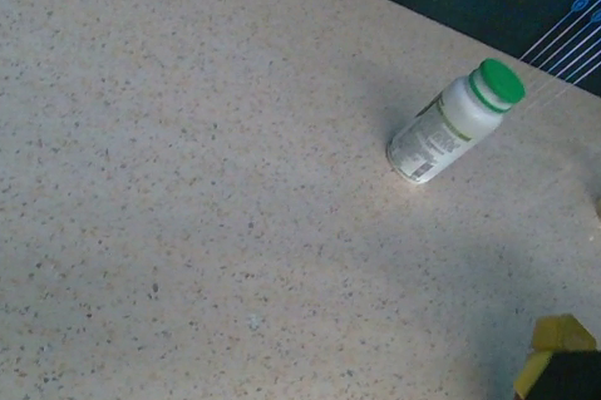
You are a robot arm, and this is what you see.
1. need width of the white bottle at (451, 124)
1.9 inches
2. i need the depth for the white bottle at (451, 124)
14.7 inches
